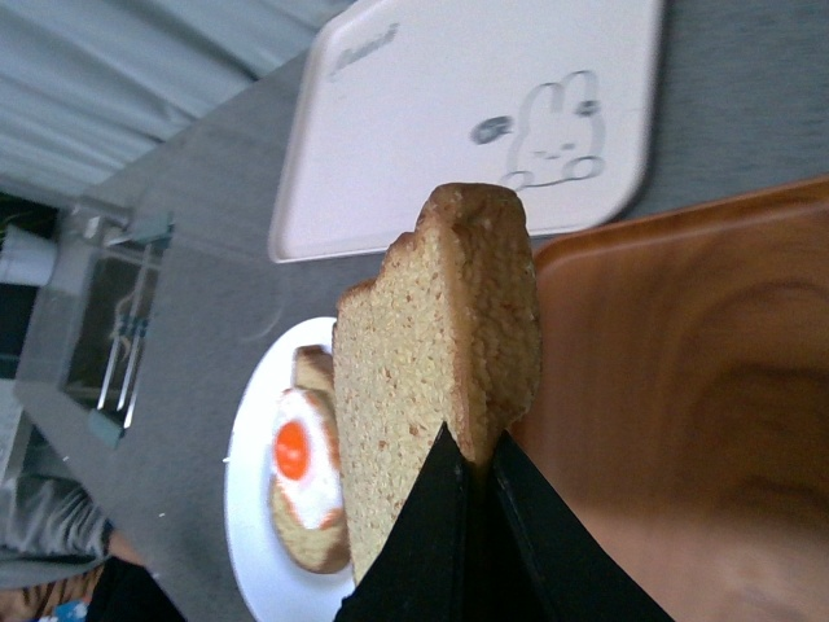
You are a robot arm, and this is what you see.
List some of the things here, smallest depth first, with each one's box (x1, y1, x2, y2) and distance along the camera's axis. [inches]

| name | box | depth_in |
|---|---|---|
| brown wooden tray | [514, 178, 829, 622] | 8.8 |
| white bunny tray | [269, 0, 662, 262] | 12.1 |
| fried egg | [272, 387, 343, 530] | 13.8 |
| white plate | [225, 317, 354, 622] | 14.8 |
| white curtain | [0, 0, 352, 206] | 30.5 |

